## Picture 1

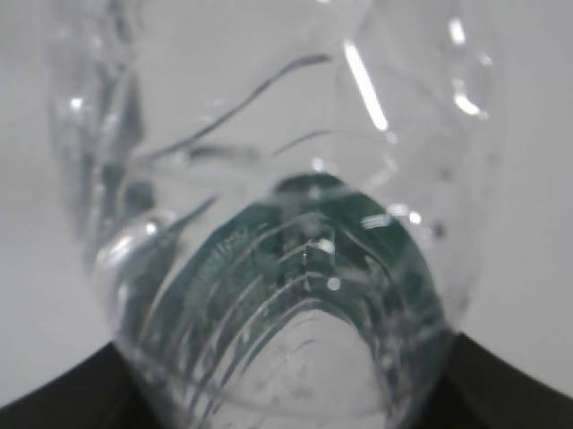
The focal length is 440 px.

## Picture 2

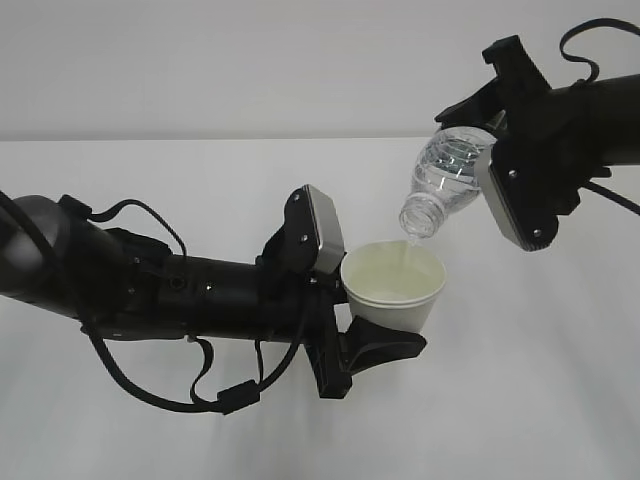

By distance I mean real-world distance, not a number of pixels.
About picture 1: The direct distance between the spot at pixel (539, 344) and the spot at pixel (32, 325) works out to 31.0 cm.
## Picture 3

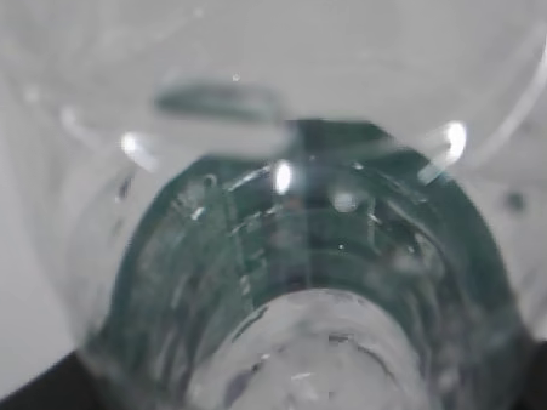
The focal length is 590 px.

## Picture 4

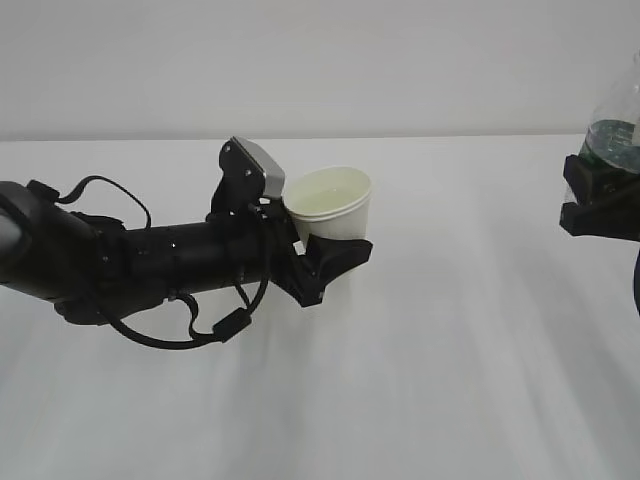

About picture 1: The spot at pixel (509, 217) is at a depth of 27.2 cm.
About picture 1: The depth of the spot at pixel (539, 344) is 25.8 cm.
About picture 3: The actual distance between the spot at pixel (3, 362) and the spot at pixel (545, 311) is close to 31.7 cm.
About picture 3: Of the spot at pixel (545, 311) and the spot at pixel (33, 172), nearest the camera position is the spot at pixel (545, 311).
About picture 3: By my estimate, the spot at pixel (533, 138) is 46.4 cm from the camera.
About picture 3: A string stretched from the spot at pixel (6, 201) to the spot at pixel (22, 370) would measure 15.1 cm.
